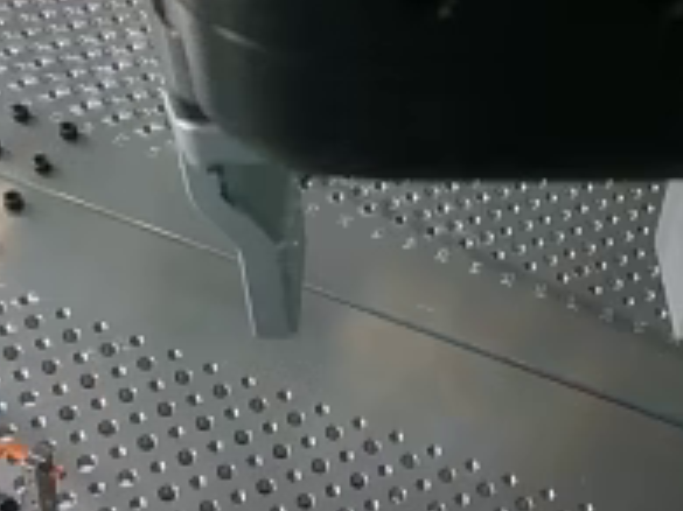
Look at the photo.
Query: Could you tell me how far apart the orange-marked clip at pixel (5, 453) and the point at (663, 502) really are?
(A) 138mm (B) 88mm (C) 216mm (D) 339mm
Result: D
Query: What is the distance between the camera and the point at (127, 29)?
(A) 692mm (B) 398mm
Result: A
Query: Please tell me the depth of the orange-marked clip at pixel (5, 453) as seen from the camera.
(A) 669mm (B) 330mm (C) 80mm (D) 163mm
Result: B
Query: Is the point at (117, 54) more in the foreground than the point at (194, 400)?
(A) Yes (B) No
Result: B
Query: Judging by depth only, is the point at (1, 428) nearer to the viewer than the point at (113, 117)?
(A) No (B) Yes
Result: B
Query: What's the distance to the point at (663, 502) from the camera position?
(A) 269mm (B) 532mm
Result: B
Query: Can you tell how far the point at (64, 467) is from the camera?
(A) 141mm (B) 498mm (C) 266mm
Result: B
